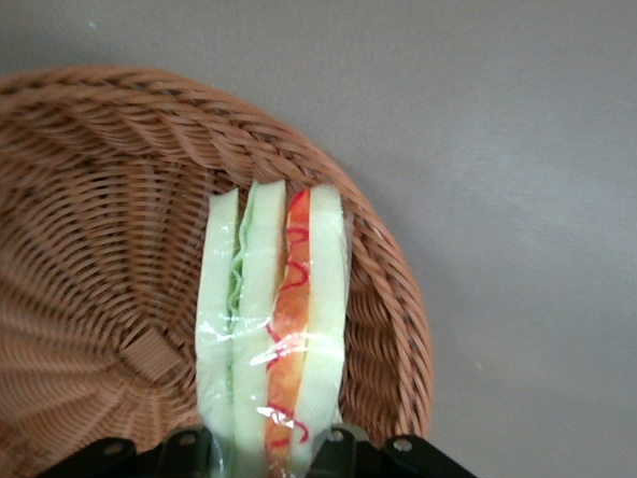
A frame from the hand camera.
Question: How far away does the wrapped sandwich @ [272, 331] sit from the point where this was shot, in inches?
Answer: 4.9 inches

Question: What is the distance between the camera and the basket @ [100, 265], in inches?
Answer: 8.7 inches

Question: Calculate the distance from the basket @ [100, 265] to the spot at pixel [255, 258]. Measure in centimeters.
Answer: 12.9 centimeters

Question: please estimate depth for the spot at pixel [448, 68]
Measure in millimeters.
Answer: 212 millimeters

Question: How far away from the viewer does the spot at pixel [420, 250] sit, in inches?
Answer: 9.1 inches

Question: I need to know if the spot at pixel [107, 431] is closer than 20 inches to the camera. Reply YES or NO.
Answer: YES

